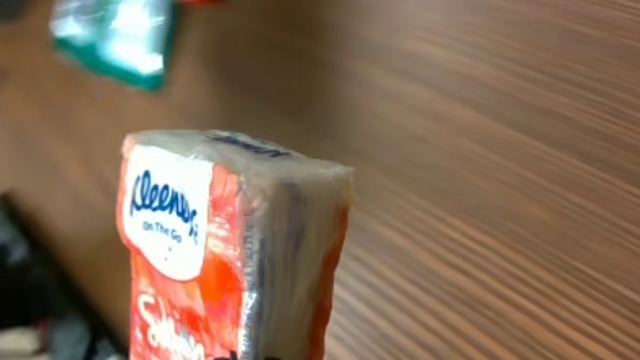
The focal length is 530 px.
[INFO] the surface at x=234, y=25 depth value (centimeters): 34.4
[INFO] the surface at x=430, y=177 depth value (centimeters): 26.8
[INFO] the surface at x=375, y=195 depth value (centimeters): 28.5
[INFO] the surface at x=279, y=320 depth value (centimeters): 9.2
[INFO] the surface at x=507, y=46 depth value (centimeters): 24.8
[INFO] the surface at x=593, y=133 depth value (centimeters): 22.9
